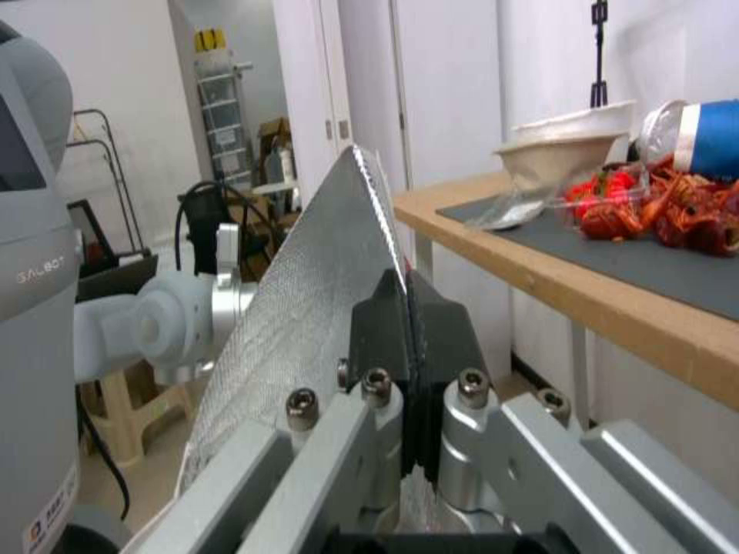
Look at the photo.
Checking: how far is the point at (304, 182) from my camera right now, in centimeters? Looks like 131.2 cm.
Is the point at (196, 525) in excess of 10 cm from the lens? No.
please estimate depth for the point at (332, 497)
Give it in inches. Looks like 2.6 in.
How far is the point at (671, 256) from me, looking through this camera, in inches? 12.2 in or so.
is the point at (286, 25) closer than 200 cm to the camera Yes.
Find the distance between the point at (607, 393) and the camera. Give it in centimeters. It's about 114.8 cm away.
